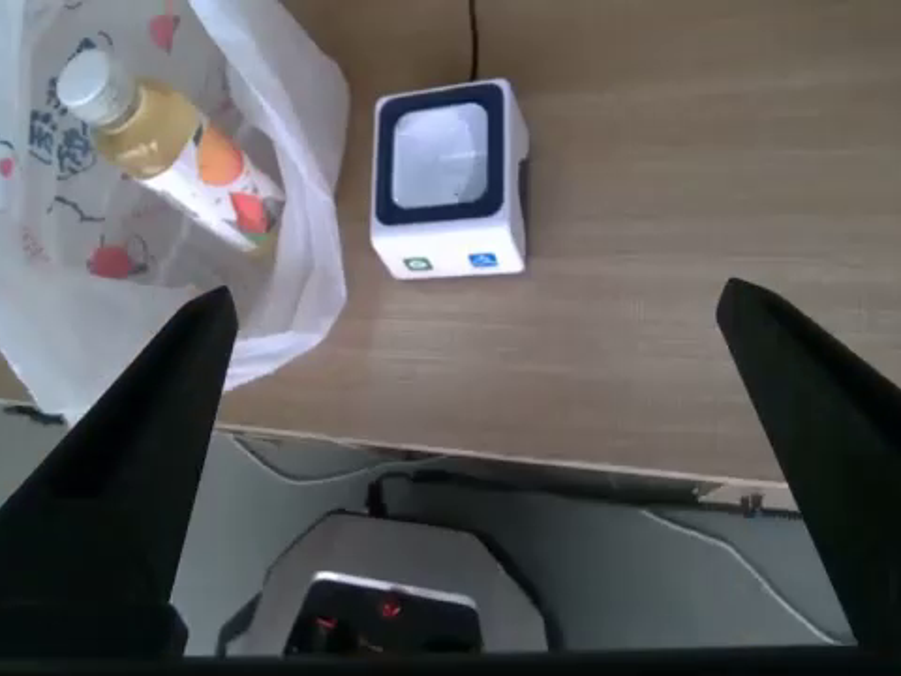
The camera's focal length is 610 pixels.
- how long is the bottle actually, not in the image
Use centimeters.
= 16.7
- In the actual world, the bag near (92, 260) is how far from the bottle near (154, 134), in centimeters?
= 17.6
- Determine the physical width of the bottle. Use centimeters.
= 5.6
